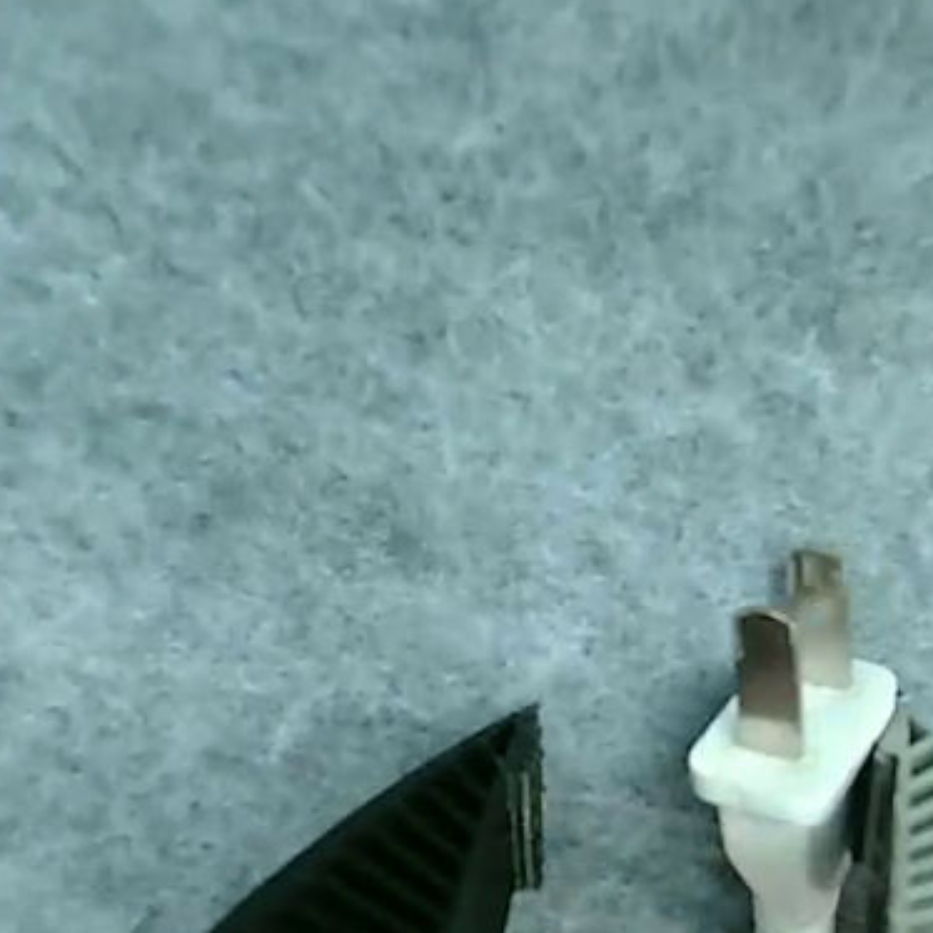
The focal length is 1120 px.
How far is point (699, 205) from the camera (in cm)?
12.3
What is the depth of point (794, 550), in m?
0.13
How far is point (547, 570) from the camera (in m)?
0.14
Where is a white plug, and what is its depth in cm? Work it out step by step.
Position in the image: (782, 754)
Edges: (692, 753), (849, 793)
Apparent size = √((849 - 692)² + (793 - 753)²) = 162 px
Real size ≈ 1.6 cm
Depth = focal length · real size / apparent size = 1120 · 1.6 / 162 = 11.1 cm
